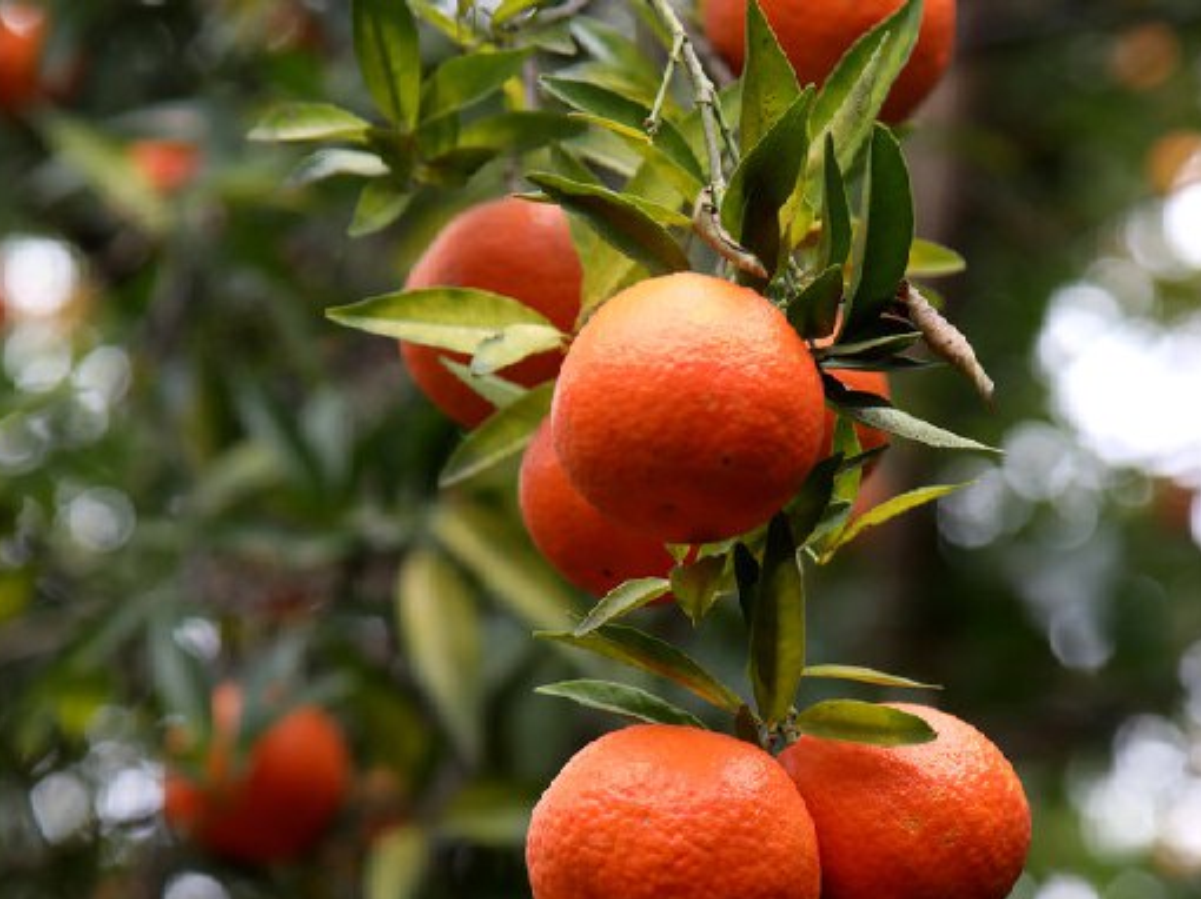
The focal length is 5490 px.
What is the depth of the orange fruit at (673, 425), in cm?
109.8
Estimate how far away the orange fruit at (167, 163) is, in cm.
243.4
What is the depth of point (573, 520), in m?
1.16
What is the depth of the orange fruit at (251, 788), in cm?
183.5
